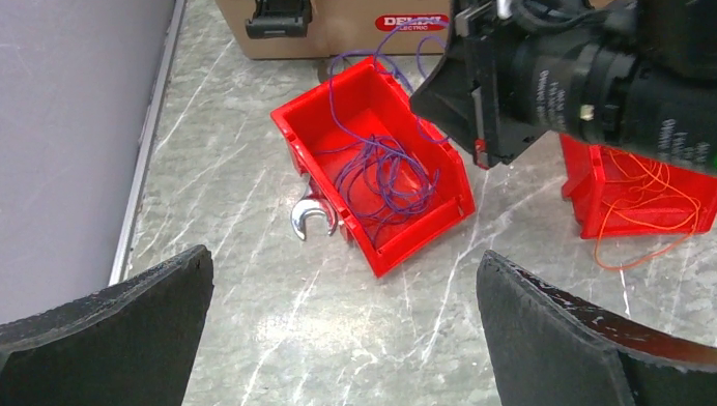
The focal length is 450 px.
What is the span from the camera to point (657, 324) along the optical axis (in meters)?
0.420

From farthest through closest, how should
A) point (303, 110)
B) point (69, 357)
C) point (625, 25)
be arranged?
point (303, 110)
point (625, 25)
point (69, 357)

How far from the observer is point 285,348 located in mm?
433

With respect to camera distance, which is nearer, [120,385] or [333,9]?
[120,385]

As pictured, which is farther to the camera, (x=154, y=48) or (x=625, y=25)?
(x=154, y=48)

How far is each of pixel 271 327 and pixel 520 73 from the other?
13.18 inches

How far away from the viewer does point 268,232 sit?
47.4cm

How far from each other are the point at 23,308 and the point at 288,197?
25.7cm

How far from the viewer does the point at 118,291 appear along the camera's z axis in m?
0.100

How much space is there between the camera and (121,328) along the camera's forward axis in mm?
92

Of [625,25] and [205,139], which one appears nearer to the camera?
[625,25]

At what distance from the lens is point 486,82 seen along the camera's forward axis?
0.713 ft

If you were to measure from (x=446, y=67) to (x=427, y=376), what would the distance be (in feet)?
0.938

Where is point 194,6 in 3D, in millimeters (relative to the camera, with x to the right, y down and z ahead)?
(-217, -259, 589)

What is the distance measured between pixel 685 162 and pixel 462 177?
240mm

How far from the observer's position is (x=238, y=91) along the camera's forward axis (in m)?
0.539

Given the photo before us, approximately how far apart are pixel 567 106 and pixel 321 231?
1.018 feet

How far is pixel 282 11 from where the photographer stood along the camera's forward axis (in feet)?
1.333

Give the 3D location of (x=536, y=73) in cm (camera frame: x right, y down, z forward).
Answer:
(8.3, -6.1, 20.7)

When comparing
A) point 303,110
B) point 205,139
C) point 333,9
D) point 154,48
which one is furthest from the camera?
point 154,48

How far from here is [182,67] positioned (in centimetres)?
55.5

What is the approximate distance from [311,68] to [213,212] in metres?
0.208

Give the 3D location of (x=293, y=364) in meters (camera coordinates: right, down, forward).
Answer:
(-0.062, 0.154, 0.427)
